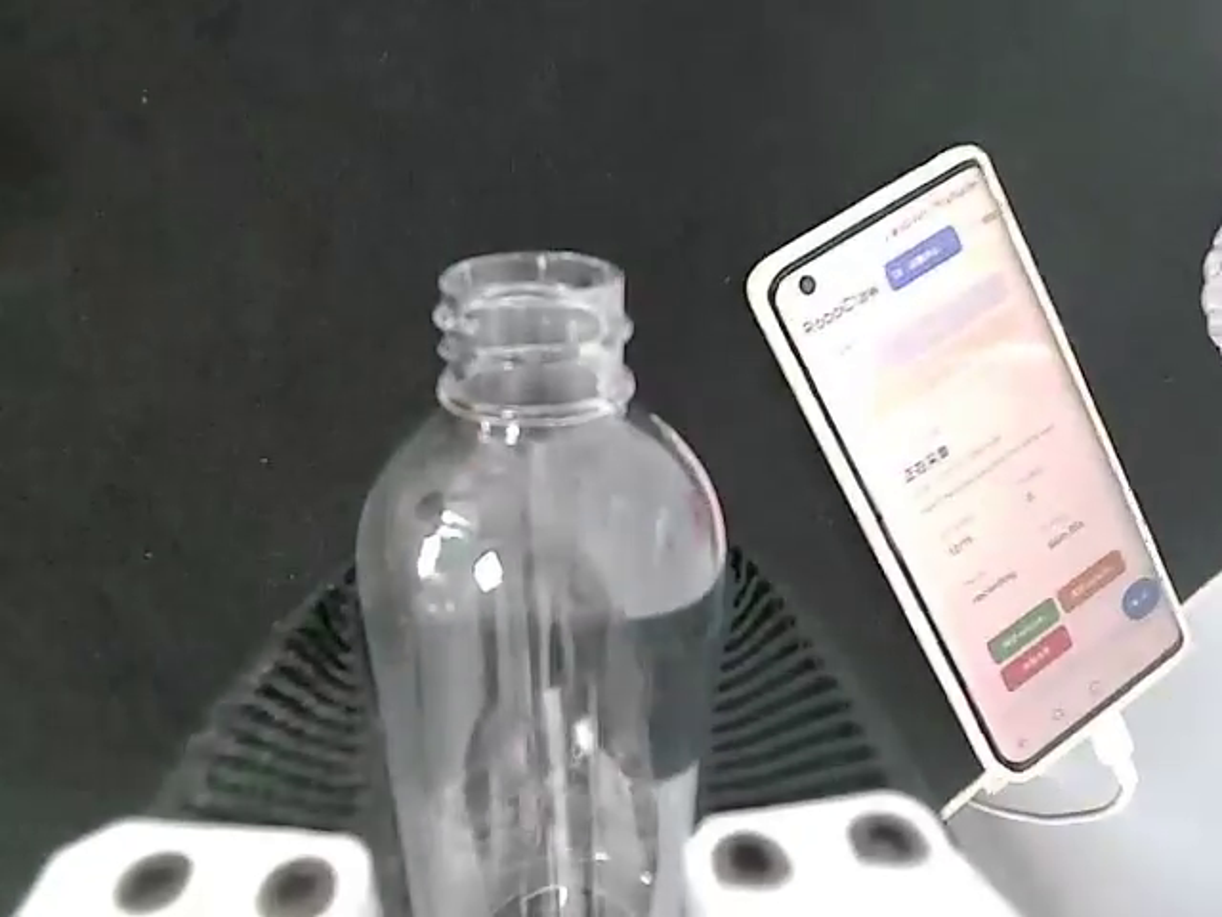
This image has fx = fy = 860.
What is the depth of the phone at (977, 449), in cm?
23.6
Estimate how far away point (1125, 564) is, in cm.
23.7
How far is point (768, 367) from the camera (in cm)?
21.5
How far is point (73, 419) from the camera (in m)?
0.182
